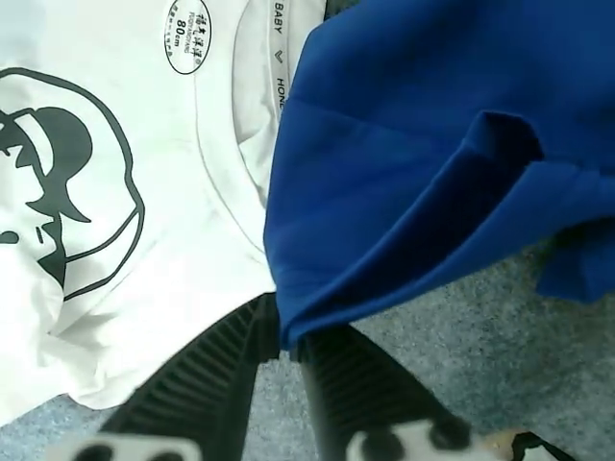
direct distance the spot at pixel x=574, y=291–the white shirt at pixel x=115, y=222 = 22.8 cm
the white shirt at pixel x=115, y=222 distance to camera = 22.4 cm
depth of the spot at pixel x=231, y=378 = 9.6 cm
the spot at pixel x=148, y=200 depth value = 22.1 cm
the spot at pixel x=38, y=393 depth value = 21.8 cm
